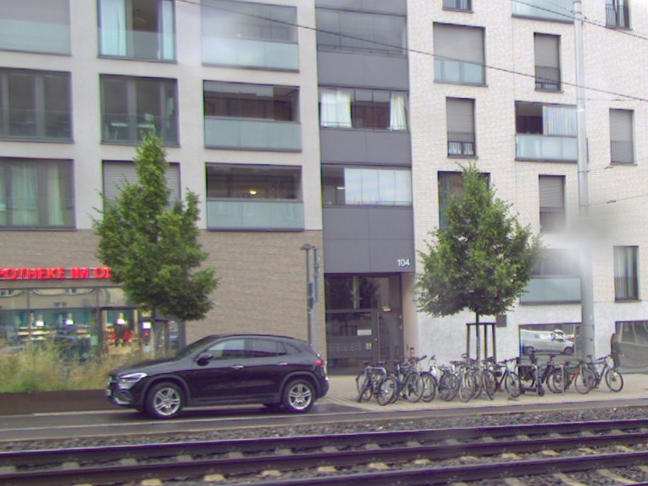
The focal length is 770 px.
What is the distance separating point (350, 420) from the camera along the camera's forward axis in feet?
39.5

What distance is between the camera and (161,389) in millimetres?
15153

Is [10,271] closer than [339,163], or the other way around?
[10,271]

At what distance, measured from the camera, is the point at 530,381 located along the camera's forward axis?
20947 mm

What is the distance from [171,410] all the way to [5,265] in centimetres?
1419

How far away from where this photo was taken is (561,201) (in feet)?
104

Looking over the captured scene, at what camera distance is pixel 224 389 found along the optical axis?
1545 centimetres

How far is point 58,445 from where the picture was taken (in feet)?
31.4

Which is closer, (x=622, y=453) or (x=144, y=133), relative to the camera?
(x=622, y=453)

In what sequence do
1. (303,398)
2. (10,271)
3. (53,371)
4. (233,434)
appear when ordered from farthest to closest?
(10,271) > (53,371) > (303,398) > (233,434)

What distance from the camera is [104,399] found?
1720 cm

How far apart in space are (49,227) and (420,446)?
21.0 metres

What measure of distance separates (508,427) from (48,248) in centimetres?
1992

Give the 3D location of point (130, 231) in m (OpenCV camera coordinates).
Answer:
(-4.72, -0.22, 20.16)

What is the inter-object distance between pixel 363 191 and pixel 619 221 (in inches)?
449

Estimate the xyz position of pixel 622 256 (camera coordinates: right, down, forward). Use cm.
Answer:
(1303, 51, 3213)

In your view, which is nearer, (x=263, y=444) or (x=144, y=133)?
(x=263, y=444)

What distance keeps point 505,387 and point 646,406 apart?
6.44 meters

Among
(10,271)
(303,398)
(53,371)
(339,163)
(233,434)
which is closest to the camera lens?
(233,434)

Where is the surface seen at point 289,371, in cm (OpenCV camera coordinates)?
(-71, 262, 1642)

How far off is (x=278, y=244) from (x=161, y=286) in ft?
29.6

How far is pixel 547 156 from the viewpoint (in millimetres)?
31600

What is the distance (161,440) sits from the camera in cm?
992
